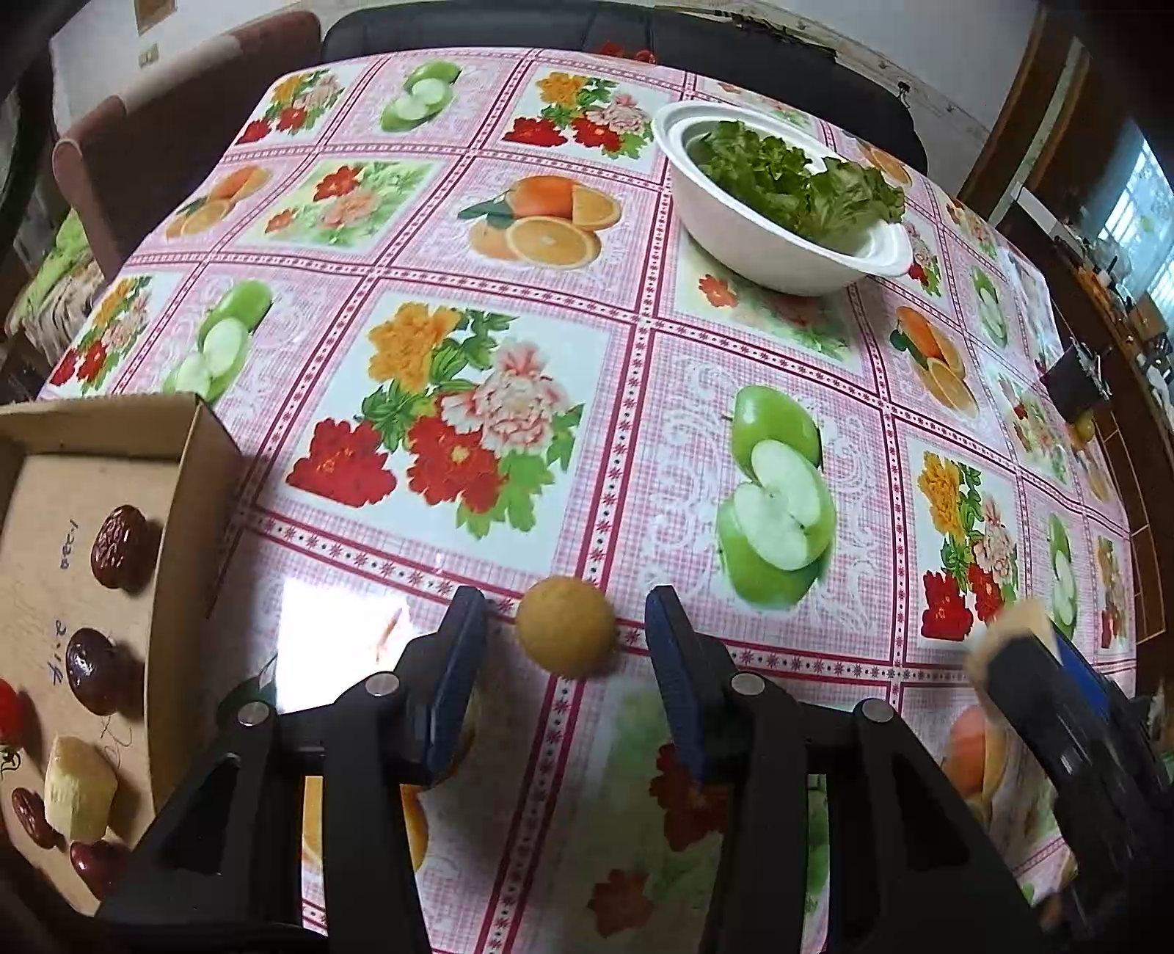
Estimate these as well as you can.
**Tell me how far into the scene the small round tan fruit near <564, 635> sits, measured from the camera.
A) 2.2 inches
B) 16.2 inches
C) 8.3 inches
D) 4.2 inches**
D

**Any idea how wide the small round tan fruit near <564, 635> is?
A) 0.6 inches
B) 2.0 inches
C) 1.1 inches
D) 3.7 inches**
C

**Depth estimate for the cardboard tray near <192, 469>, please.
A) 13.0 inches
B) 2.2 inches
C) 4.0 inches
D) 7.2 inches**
C

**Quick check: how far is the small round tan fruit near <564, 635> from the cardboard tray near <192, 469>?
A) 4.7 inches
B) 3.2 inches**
A

